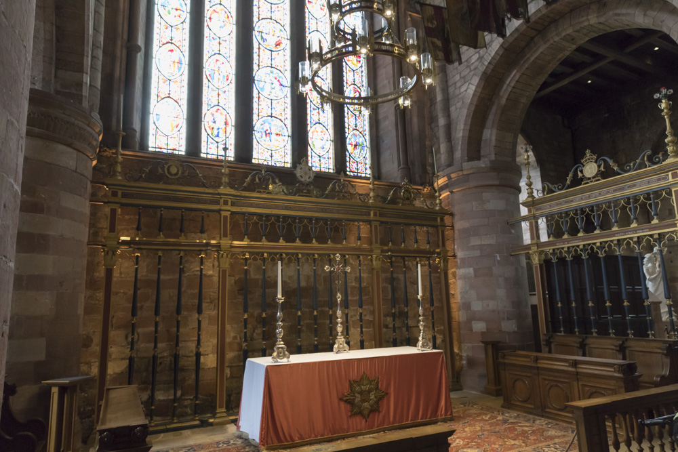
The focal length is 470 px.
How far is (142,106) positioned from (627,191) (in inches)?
283

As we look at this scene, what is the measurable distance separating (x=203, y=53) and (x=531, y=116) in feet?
29.1

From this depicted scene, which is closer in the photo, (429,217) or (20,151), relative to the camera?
(20,151)

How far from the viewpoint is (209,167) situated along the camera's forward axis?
7.38m

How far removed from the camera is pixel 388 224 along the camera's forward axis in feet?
25.2

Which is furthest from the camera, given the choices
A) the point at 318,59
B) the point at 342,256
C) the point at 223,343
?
the point at 342,256

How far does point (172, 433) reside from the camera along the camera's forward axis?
5.56 metres

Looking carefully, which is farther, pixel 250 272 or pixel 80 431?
pixel 250 272

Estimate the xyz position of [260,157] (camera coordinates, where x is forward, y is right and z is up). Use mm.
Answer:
(8312, -1405, 1218)

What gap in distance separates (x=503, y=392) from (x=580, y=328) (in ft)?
14.2

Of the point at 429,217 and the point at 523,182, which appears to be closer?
the point at 429,217

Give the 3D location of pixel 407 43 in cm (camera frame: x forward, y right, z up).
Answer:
(496, 73, 194)

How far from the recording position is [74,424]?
14.4 feet

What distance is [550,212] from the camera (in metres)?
6.99

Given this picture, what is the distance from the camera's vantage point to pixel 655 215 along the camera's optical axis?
18.3 feet

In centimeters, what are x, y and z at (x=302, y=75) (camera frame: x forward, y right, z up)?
(533, -42, 172)

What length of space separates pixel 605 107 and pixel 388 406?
11284 mm

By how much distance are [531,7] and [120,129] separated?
6507mm

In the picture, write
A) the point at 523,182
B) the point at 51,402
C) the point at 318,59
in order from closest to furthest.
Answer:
the point at 51,402 < the point at 318,59 < the point at 523,182

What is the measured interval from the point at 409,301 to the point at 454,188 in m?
2.17

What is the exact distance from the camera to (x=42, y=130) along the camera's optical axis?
485 centimetres

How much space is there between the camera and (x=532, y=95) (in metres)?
8.39

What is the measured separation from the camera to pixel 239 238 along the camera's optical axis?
22.9 feet
